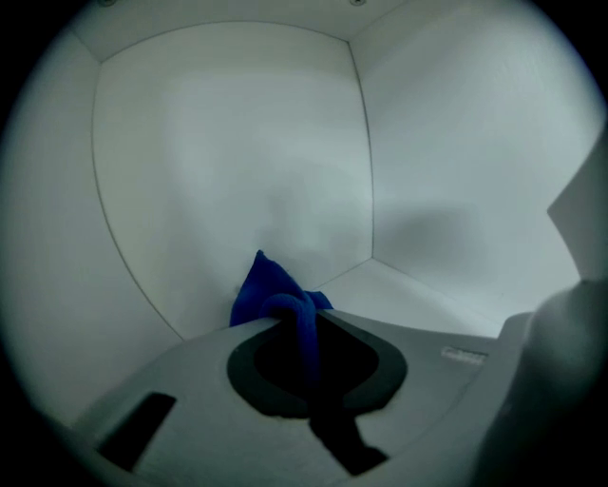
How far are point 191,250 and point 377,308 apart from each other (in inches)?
7.28

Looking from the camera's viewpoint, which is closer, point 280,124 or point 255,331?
point 255,331

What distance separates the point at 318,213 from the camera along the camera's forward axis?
0.455ft

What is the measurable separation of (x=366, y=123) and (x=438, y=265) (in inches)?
6.82

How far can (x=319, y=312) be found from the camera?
94 millimetres

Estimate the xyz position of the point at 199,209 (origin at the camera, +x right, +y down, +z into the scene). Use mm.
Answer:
(-81, -24, 92)

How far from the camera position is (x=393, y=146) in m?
0.116

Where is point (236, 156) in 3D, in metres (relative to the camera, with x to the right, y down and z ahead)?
(-0.054, -0.064, 0.092)

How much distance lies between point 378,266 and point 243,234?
0.168m

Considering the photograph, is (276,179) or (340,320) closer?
(340,320)

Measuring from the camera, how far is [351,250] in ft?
0.571

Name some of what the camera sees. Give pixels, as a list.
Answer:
- cloth (276, 293)

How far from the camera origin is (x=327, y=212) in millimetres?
143

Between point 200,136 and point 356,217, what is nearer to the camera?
point 200,136

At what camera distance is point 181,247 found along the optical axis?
92 mm

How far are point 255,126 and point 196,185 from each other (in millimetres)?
62

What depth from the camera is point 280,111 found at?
0.093 m

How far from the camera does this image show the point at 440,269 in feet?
0.384
